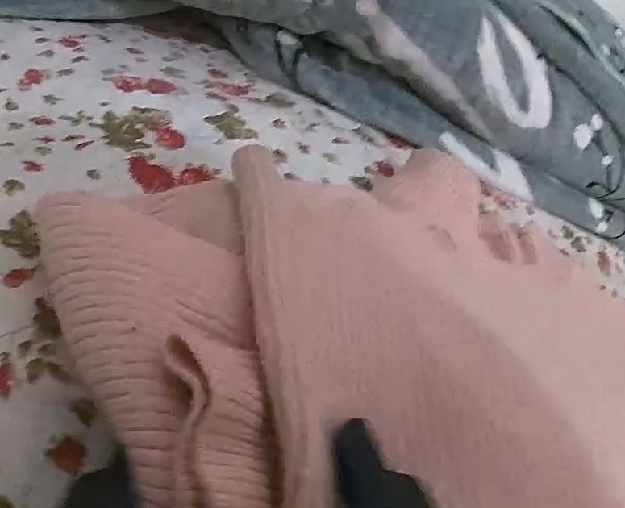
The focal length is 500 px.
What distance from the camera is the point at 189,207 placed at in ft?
0.51

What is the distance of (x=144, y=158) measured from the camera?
0.659 feet

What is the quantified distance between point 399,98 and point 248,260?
0.23 m

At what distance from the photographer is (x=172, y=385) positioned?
0.304ft

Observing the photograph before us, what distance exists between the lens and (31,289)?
12.3 cm

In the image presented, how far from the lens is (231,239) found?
0.14 meters

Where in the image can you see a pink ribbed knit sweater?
[456,327]

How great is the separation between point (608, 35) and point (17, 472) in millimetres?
624

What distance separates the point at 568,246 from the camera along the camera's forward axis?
0.37 meters

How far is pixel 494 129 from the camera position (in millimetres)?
340

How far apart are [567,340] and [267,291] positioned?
6.74 inches

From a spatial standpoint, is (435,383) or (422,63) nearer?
(435,383)

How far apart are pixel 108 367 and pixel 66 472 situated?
0.097 ft

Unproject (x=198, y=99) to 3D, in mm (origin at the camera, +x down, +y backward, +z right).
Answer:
(-85, -256, -59)

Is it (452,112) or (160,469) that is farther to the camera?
(452,112)

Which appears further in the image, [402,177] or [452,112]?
[452,112]

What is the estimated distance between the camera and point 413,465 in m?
0.11

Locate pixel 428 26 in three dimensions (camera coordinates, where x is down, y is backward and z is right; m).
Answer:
(-0.142, -0.282, 0.075)
